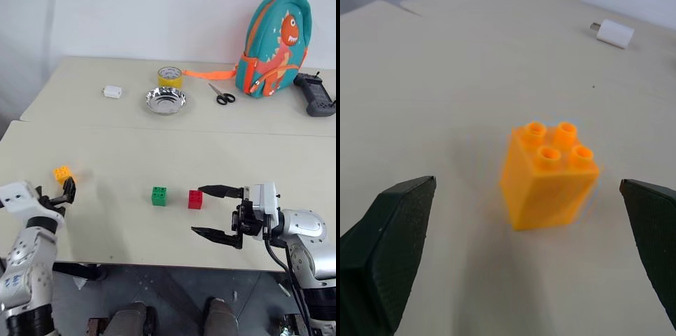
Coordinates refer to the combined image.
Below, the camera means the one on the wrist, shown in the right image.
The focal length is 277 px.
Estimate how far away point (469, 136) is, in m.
0.16
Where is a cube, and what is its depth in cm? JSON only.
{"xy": [550, 175], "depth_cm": 11.0}
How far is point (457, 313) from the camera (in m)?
0.09
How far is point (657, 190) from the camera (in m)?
0.08
